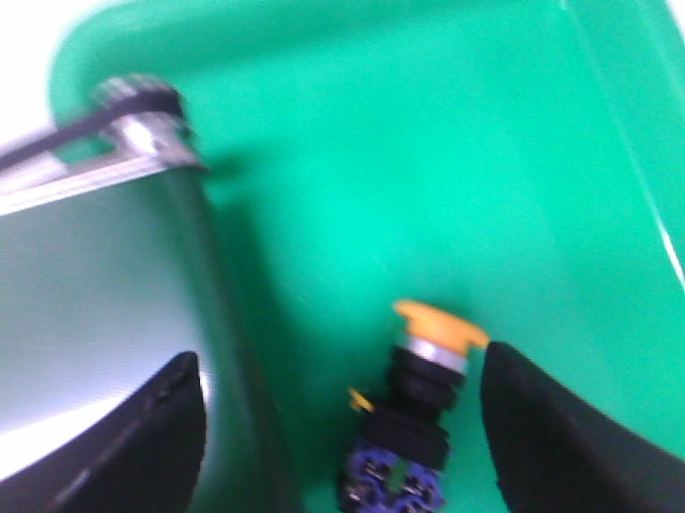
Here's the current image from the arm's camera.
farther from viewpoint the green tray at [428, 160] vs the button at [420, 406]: green tray
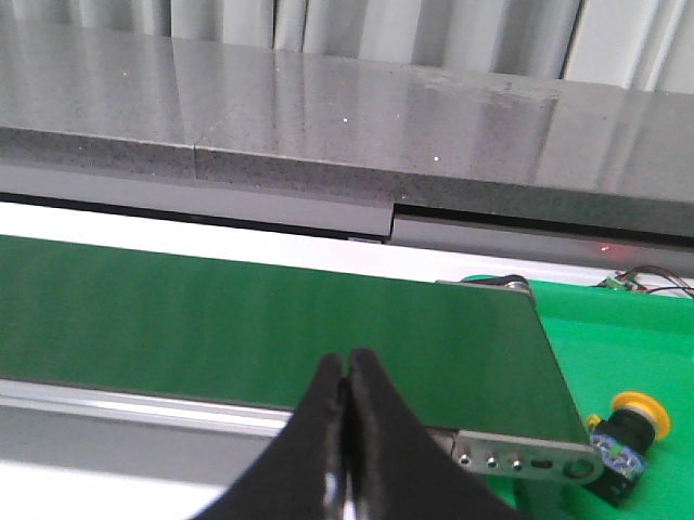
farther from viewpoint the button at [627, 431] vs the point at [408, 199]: point at [408, 199]
